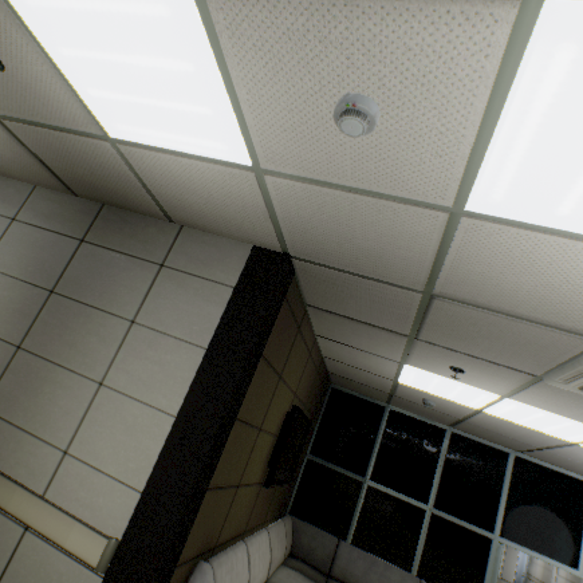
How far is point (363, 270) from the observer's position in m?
2.91

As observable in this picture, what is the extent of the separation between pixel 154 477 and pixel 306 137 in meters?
2.21

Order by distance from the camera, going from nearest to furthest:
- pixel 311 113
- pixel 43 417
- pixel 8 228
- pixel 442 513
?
1. pixel 311 113
2. pixel 43 417
3. pixel 8 228
4. pixel 442 513

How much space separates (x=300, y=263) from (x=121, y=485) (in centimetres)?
192

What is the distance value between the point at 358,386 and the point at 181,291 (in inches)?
178

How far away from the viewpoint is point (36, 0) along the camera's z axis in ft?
5.42

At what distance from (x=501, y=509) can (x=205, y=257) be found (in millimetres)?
6177

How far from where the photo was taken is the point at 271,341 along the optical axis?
3.42 metres

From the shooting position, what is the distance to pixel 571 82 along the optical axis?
1261 mm

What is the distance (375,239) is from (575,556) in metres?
6.59

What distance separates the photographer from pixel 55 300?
3302mm

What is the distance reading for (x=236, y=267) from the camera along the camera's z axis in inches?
125

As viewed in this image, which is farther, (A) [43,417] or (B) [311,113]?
(A) [43,417]

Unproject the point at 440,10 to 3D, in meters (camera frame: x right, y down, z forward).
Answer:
(0.41, -0.78, 1.19)

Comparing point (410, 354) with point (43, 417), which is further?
point (410, 354)

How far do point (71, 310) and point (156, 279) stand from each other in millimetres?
716

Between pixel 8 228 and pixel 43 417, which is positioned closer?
pixel 43 417

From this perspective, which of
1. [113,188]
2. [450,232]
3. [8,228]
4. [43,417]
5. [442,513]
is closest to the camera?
[450,232]

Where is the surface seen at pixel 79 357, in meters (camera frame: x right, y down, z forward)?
(-1.57, 0.48, 3.08)

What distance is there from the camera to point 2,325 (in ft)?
10.8

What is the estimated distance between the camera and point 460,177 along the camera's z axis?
1.77 m

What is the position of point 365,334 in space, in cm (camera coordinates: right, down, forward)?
(70, 41, 425)

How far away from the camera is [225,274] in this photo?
3172 millimetres
